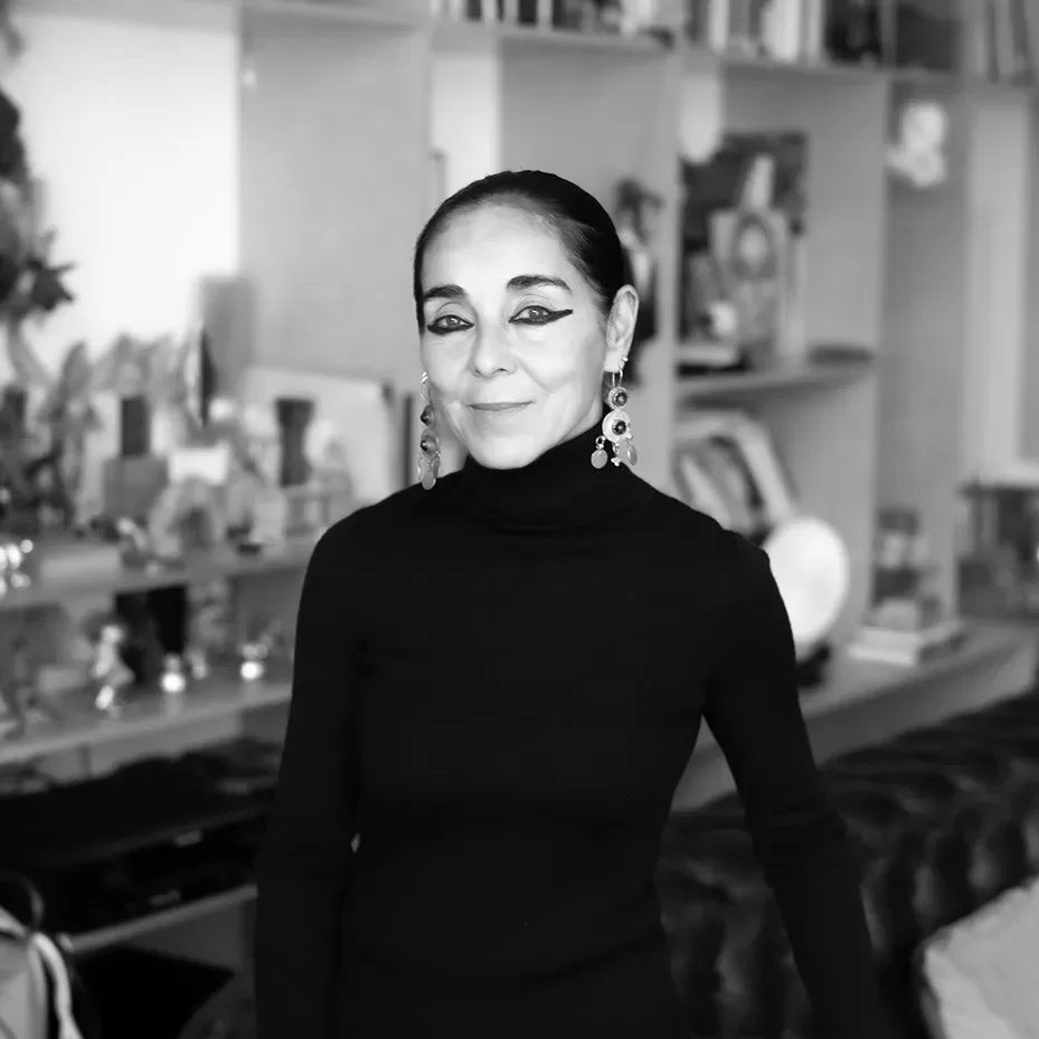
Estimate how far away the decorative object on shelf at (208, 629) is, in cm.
280.5
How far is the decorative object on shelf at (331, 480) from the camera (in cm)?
272.3
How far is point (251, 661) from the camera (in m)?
2.70
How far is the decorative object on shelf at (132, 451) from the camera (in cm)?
257.2
